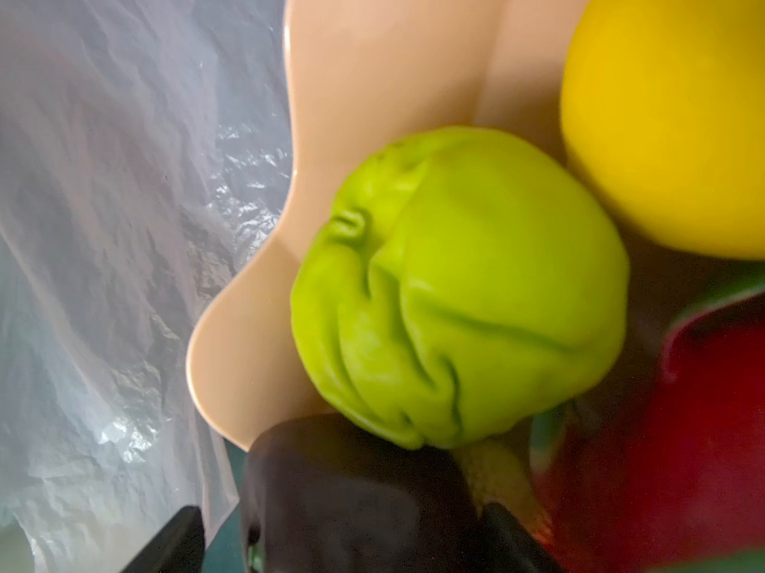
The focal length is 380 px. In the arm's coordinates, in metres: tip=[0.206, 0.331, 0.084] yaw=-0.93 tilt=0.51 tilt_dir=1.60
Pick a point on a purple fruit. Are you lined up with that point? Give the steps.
Purple fruit: at (354, 557)
Going straight down, the gripper lands at: (331, 529)
Offset right in the picture ≈ 0.013 m
Offset up in the picture ≈ 0.010 m (measured parallel to the ground, though from here the point appears below the landing spot)
Picture right, in the arm's axes = (cos(yaw), sin(yaw)) = (cos(-0.93), sin(-0.93)) = (0.598, -0.802)
Picture up, in the arm's axes = (-sin(yaw), cos(yaw)) = (0.802, 0.598)
Move = offset right × picture right + offset up × picture up = 0.013 × (0.598, -0.802) + 0.010 × (0.802, 0.598) = (0.016, -0.004) m
Target = tip + move = (0.206, 0.331) + (0.016, -0.004) = (0.222, 0.327) m
Length of the move = √(0.016² + (-0.004)²) = 0.016 m
Lined up (within 0.02 m)? 0.016 < 0.02, so yes
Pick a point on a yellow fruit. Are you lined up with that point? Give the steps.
Yellow fruit: at (714, 117)
Going straight down, the gripper lands at: (331, 529)
Offset right in the picture ≈ 0.060 m
Offset up in the picture ≈ 0.082 m
Picture right, in the arm's axes = (cos(yaw), sin(yaw)) = (cos(-0.93), sin(-0.93)) = (0.598, -0.802)
Picture up, in the arm's axes = (-sin(yaw), cos(yaw)) = (0.802, 0.598)
Move = offset right × picture right + offset up × picture up = 0.060 × (0.598, -0.802) + 0.082 × (0.802, 0.598) = (0.102, 0.001) m
Target = tip + move = (0.206, 0.331) + (0.102, 0.001) = (0.308, 0.332) m
Length of the move = √(0.102² + 0.001²) = 0.102 m
Lined up (within 0.02 m)? 0.102 ≥ 0.02, so no
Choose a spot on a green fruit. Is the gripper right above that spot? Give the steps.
Green fruit: at (465, 291)
Going straight down, the gripper lands at: (331, 529)
Offset right in the picture ≈ 0.029 m
Offset up in the picture ≈ 0.059 m
Picture right, in the arm's axes = (cos(yaw), sin(yaw)) = (cos(-0.93), sin(-0.93)) = (0.598, -0.802)
Picture up, in the arm's axes = (-sin(yaw), cos(yaw)) = (0.802, 0.598)
Move = offset right × picture right + offset up × picture up = 0.029 × (0.598, -0.802) + 0.059 × (0.802, 0.598) = (0.065, 0.012) m
Target = tip + move = (0.206, 0.331) + (0.065, 0.012) = (0.271, 0.343) m
Length of the move = √(0.065² + 0.012²) = 0.066 m
Lined up (within 0.02 m)? 0.066 ≥ 0.02, so no
